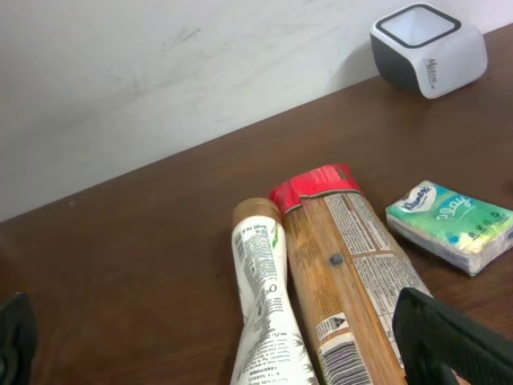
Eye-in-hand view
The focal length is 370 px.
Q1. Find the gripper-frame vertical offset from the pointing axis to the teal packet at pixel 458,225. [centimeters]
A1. 6.7 cm down

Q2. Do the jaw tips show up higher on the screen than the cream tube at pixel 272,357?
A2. yes

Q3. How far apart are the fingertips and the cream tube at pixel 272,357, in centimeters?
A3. 14.4 cm

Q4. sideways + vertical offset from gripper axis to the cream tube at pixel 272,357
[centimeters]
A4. 3.3 cm right and 11.6 cm down

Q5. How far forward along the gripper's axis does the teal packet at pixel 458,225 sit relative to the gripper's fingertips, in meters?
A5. 0.144 m

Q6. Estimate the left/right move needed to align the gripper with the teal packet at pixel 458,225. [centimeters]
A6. 16.8 cm right

